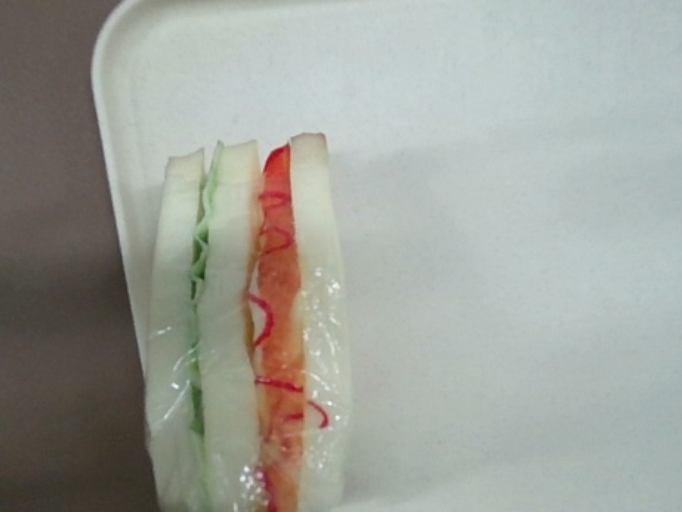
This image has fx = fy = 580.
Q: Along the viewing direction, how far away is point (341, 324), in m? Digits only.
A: 0.120
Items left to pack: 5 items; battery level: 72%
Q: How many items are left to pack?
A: 5 items
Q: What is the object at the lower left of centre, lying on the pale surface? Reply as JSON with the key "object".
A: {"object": "sandwich wrapped in clear plastic"}
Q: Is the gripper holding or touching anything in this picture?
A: No gripper is visible in the picture, and nothing is seen being held.
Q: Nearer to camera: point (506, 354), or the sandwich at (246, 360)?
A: sandwich at (246, 360)
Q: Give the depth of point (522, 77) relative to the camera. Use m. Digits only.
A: 0.235
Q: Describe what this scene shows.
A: A plastic-wrapped item with pale layers and green and red fillings lies on a white surface with a rounded corner and a raised rim. It sits toward the left side of the picture and runs off the bottom edge. A plain dark brownish-grey area is visible along the left.
